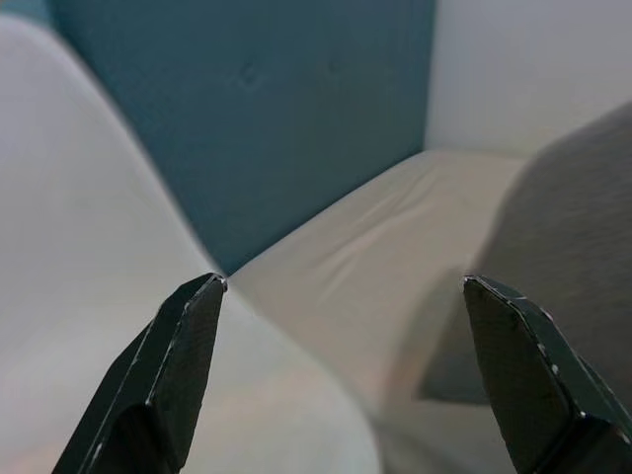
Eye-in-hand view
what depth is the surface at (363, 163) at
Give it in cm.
Seen from the camera, the surface at (363, 163) lies at a depth of 87.9 cm.

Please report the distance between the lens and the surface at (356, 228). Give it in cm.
Seen from the camera, the surface at (356, 228) lies at a depth of 76.0 cm.

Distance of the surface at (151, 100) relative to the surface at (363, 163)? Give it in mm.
A straight line from the surface at (363, 163) to the surface at (151, 100) would be 501 mm long.

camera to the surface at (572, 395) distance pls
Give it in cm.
From where the picture was taken, the surface at (572, 395) is about 6.7 cm away.

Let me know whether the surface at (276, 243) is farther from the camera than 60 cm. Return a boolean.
true

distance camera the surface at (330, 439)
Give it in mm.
Measured from the camera, the surface at (330, 439) is 361 mm away.

